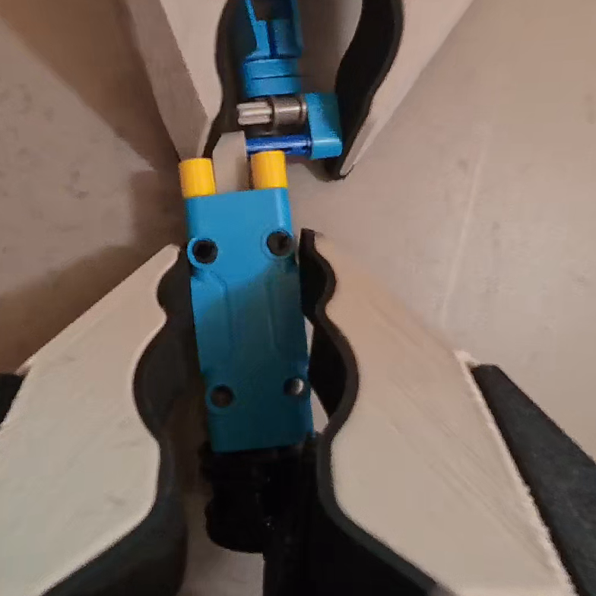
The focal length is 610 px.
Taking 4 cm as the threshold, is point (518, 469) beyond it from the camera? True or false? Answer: True.
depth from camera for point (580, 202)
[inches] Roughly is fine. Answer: 7 in.
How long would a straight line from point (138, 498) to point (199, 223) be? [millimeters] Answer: 73 mm.
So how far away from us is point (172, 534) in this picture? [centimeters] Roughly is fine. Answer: 7 cm.
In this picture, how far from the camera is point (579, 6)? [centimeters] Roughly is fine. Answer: 17 cm.
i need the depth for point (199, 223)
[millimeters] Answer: 133 mm.
